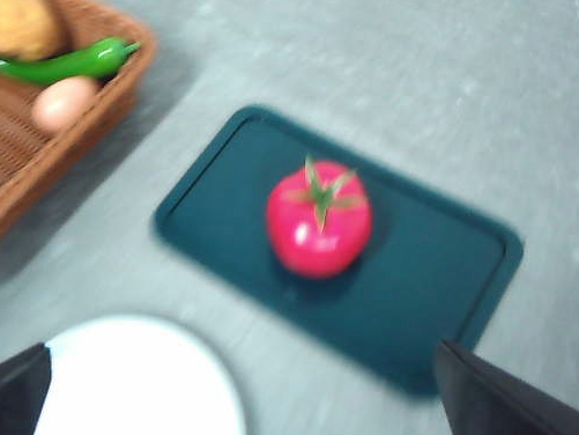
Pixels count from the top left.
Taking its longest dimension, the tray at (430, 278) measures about 0.264 m.
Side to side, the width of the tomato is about 0.080 m.
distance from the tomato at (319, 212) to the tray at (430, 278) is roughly 0.114 m
